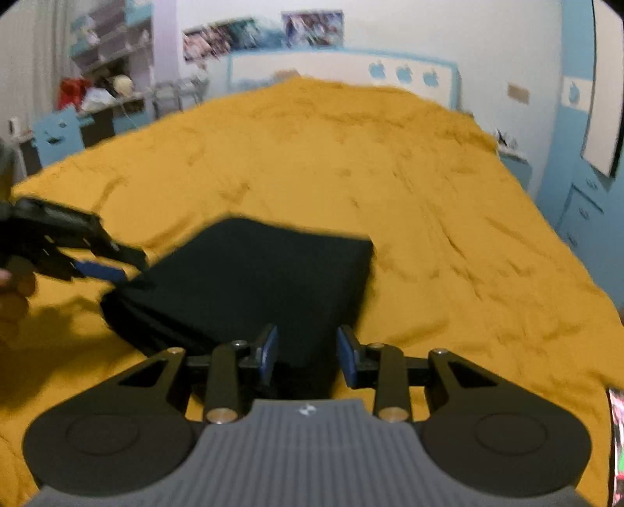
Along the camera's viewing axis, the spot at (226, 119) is 1095 mm out.
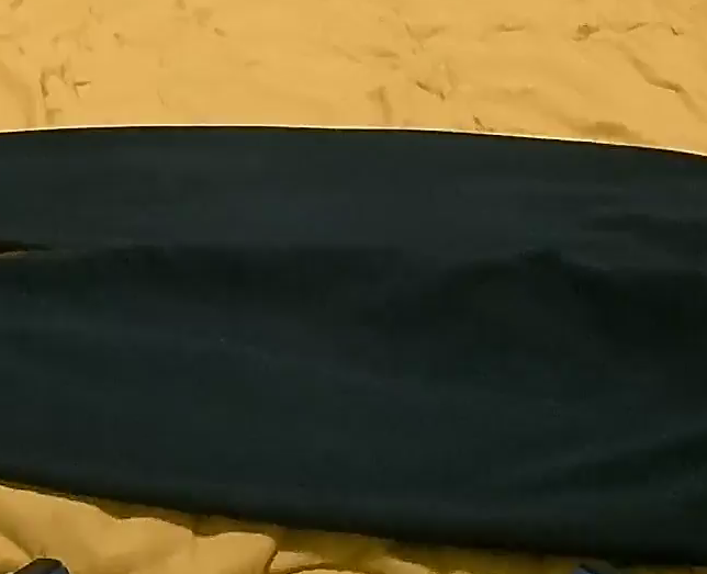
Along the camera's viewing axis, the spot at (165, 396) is 332 mm out.
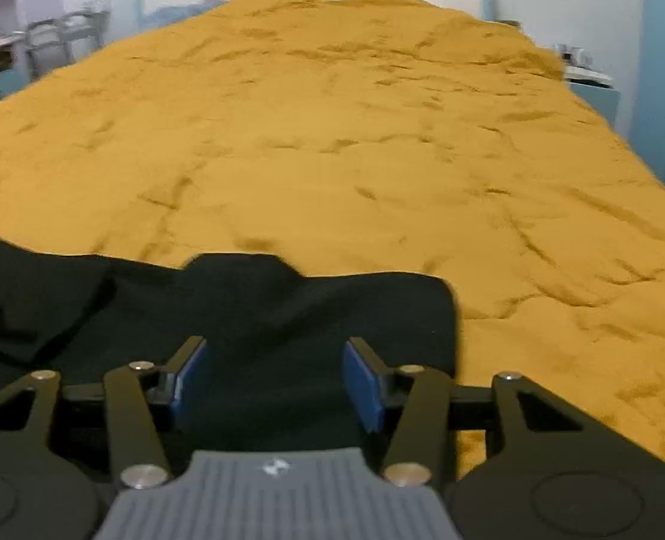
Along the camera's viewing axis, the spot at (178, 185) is 495 mm out.
